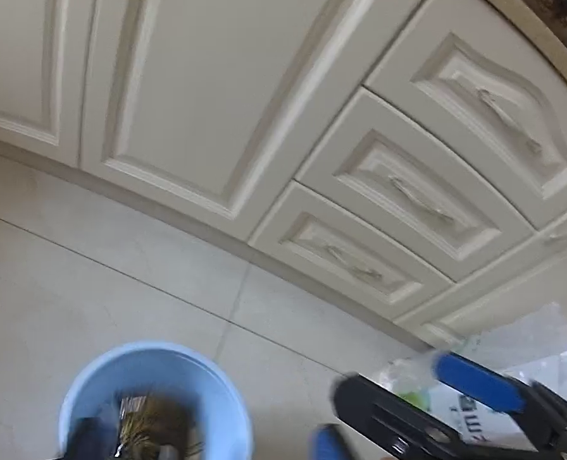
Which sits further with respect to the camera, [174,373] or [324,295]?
[324,295]

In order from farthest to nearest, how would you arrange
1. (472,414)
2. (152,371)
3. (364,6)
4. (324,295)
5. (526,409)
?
(324,295)
(472,414)
(152,371)
(364,6)
(526,409)

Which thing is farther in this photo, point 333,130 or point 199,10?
point 333,130

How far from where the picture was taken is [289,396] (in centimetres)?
82.6

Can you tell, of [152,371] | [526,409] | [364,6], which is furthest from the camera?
[152,371]

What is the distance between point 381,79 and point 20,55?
0.613 metres

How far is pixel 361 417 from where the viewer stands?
0.145 m

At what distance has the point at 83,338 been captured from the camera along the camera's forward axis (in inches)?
27.09

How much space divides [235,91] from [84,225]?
473 millimetres

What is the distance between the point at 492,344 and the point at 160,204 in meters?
0.817

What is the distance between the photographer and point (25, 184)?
2.657 ft

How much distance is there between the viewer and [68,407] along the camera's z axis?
401 mm

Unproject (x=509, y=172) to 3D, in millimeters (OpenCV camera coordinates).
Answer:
(370, -114, 579)

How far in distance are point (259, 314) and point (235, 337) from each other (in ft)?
0.282

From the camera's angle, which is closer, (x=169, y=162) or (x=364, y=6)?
(x=364, y=6)

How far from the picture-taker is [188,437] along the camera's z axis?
61.7 centimetres

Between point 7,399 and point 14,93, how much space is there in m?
0.613

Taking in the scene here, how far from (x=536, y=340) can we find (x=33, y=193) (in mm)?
1148

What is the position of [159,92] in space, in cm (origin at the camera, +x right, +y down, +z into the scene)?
(-19.5, -24.2, 63.0)

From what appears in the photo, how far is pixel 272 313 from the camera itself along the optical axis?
3.022 ft

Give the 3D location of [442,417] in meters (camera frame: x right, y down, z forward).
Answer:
(0.358, 0.372, 0.740)

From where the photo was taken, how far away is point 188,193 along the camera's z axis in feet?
2.643

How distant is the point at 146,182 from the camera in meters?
0.802
